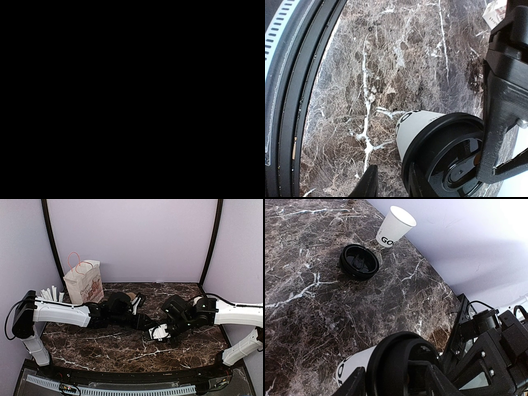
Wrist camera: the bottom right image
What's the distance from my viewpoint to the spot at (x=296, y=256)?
Approximately 0.242 meters.
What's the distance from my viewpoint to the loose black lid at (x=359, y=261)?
Approximately 0.308 meters.
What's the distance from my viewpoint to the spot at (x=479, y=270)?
Approximately 0.497 meters.
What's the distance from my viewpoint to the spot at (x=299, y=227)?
Approximately 0.271 meters.
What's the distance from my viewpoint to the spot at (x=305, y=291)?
Approximately 0.229 meters.
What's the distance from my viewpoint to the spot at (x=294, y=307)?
Approximately 0.206 meters.
